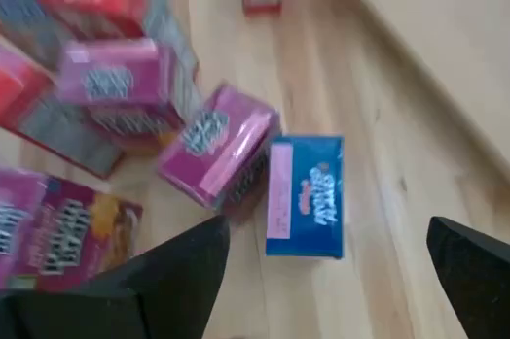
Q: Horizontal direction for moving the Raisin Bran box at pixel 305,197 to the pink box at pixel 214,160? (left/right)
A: left
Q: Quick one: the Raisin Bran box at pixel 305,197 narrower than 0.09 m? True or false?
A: true
